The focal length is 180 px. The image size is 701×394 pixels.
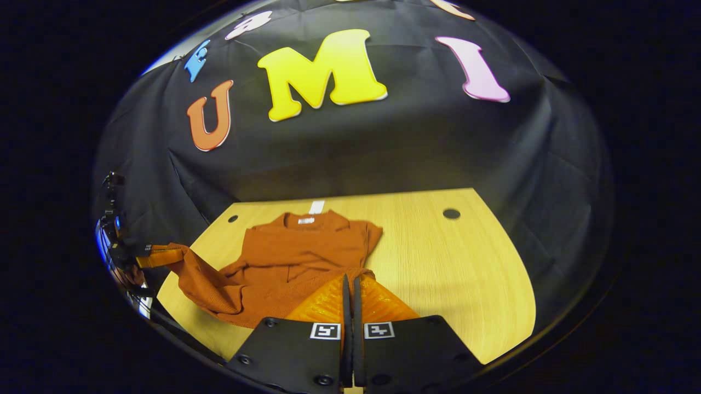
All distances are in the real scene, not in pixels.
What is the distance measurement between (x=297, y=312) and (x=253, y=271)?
0.38 m

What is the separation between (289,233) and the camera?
1.543 feet

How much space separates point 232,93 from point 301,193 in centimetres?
52.9

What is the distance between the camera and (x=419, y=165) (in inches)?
19.86

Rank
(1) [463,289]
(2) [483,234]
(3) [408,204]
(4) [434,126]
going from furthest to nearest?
(3) [408,204] > (4) [434,126] > (2) [483,234] > (1) [463,289]

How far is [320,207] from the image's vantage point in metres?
0.62

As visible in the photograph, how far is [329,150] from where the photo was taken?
1.645 feet

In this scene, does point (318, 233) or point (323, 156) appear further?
point (323, 156)

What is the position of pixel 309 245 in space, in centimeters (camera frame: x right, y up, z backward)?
(-10.6, -12.4, -41.8)

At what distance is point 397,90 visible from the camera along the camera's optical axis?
1.164ft

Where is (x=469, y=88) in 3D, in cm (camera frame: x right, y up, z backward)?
(32.5, 35.5, -29.8)

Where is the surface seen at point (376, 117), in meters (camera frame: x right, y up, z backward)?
(0.066, 0.255, -0.412)

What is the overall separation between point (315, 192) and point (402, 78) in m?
0.53

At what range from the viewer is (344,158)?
51.7cm

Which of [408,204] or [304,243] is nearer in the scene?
[304,243]

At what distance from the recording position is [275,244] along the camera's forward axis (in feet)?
1.42

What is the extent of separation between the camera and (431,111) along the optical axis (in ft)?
1.23

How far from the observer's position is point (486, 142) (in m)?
0.40

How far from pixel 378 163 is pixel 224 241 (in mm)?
630

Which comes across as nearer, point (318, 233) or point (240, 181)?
point (318, 233)

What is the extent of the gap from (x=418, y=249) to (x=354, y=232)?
16.9 centimetres

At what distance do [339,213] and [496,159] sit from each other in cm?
59.1

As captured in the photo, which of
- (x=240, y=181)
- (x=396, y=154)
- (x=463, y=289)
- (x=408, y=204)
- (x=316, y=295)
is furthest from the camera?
(x=240, y=181)
